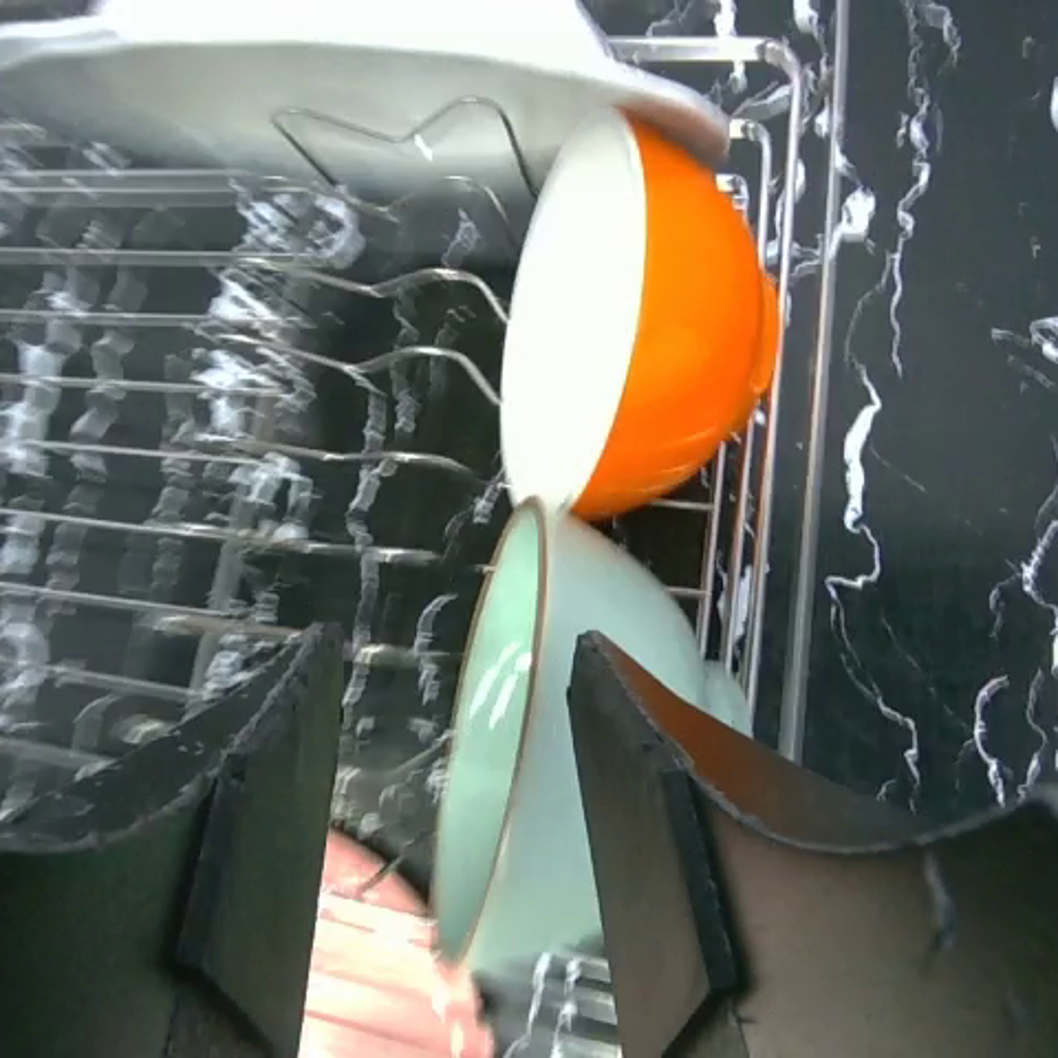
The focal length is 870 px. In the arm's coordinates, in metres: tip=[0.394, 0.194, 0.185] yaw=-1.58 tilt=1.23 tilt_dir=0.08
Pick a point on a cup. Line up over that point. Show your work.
Cup: pixel (642, 314)
Where the gripper would land: (566, 750)
Offset right in the picture: about 0.038 m
Offset up in the picture: about 0.094 m
Picture right, in the arm's axes = (cos(yaw), sin(yaw)) = (cos(-1.58), sin(-1.58)) = (-0.009, -1.000)
Picture up, in the arm's axes = (-sin(yaw), cos(yaw)) = (1.000, -0.009)
Move = offset right * picture right + offset up * picture up = 0.038 * (-0.009, -1.000) + 0.094 * (1.000, -0.009) = (0.094, -0.039) m
New position = tip + move = (0.394, 0.194) + (0.094, -0.039) = (0.488, 0.155) m
Distance to move = sqrt(0.094^2 + (-0.039)^2) = 0.102 m
Already lined up (within 0.02 m)? 0.102 >= 0.02, so no
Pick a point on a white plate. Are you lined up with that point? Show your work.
White plate: pixel (325, 49)
Where the gripper would land: (566, 750)
Offset right in the picture: about -0.041 m
Offset up in the picture: about 0.176 m
Picture right, in the arm's axes = (cos(yaw), sin(yaw)) = (cos(-1.58), sin(-1.58)) = (-0.009, -1.000)
Picture up, in the arm's axes = (-sin(yaw), cos(yaw)) = (1.000, -0.009)
Move = offset right * picture right + offset up * picture up = -0.041 * (-0.009, -1.000) + 0.176 * (1.000, -0.009) = (0.176, 0.039) m
New position = tip + move = (0.394, 0.194) + (0.176, 0.039) = (0.570, 0.233) m
Distance to move = sqrt(0.176^2 + 0.039^2) = 0.180 m
Lined up (within 0.02 m)? 0.180 >= 0.02, so no
